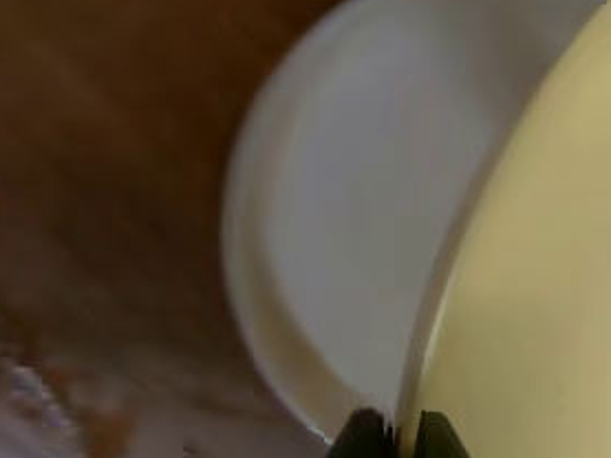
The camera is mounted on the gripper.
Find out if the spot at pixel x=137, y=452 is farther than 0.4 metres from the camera no
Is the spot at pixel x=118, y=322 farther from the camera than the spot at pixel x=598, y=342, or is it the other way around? spot at pixel x=118, y=322
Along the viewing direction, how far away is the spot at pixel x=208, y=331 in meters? 0.271
